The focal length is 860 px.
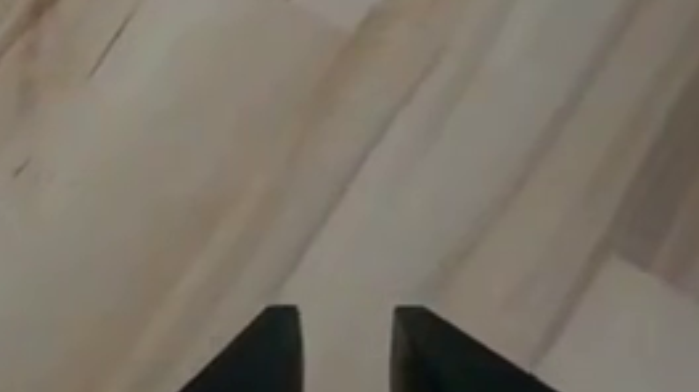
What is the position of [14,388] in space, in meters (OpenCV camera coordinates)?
(-0.091, 0.052, 0.226)

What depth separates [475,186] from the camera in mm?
244

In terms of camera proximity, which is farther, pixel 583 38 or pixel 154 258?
pixel 583 38

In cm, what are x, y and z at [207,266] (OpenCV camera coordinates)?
(-4.0, 2.0, 23.6)

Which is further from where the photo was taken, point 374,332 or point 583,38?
point 583,38

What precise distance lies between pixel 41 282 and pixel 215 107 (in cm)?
7.0

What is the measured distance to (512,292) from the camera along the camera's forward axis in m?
0.236

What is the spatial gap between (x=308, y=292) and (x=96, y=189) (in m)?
0.068

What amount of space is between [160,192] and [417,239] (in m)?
0.074

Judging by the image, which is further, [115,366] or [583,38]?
[583,38]

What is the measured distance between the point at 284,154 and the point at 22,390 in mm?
97

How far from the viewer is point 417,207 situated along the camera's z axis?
0.242 meters

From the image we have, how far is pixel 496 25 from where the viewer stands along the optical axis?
25.8 centimetres

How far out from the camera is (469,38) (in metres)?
0.257

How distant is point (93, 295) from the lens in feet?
0.765

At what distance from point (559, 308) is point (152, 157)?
12.1cm

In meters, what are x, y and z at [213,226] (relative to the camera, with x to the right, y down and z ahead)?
(-0.039, 0.009, 0.239)

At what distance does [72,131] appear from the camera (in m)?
0.246

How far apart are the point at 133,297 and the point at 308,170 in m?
0.060

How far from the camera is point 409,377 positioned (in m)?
0.095

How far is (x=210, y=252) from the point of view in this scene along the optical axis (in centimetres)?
23.7
